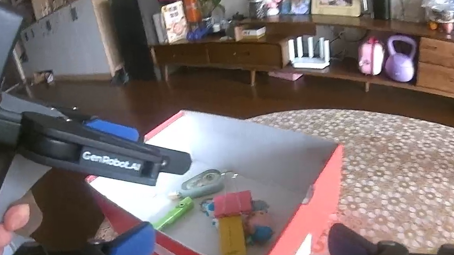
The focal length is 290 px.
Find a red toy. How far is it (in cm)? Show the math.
Position in the image: (230, 204)
Endpoints: (214, 207), (251, 200)
Apparent size = √((251 - 214)² + (207 - 200)²) = 38 px
True size ≈ 5.0 cm
Distance = focal length · true size / apparent size = 290 · 5.0 / 38 = 38.2 cm
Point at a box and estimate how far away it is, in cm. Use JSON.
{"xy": [291, 170], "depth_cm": 41.9}
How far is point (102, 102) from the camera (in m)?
2.340
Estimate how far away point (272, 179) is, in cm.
45.2
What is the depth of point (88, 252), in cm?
8.0
